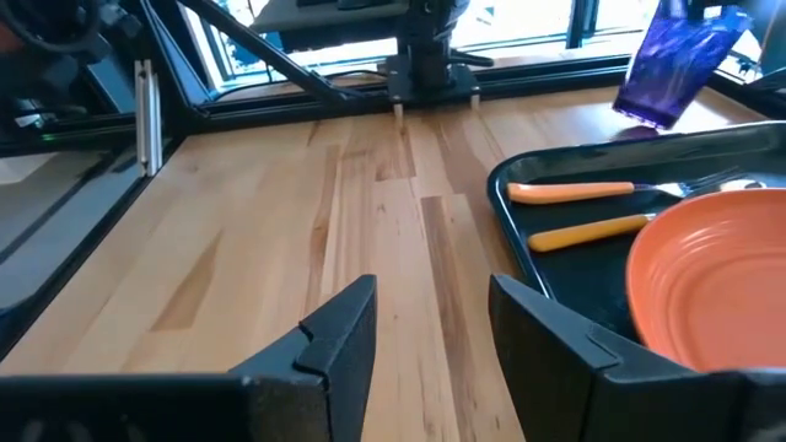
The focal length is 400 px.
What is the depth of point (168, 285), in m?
0.330
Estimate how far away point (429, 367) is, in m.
0.247
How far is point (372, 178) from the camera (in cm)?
43.1
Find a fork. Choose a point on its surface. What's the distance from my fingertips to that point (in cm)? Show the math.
Where the fingertips would meet: at (437, 291), depth: about 10.9 cm
Fork: at (531, 194), depth: about 35.5 cm
Forward = object depth - fingertip depth = 35.5 - 10.9 = 24.6 cm
Right of the fingertips: about 10.7 cm
Down from the fingertips: about -4.4 cm
Distance = sqrt(forward^2 + right^2 + down^2) = sqrt(24.6^2 + 10.7^2 + (-4.4)^2) = 27.2 cm
